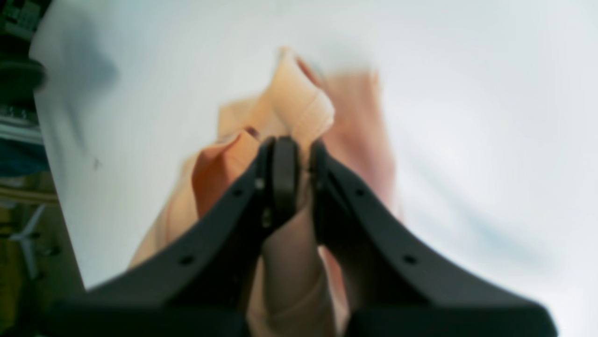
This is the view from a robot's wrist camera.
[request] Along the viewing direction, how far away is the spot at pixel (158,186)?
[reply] 26.5 centimetres
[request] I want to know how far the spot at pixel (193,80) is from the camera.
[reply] 25.4 centimetres
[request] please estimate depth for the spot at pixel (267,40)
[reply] 22.0 centimetres
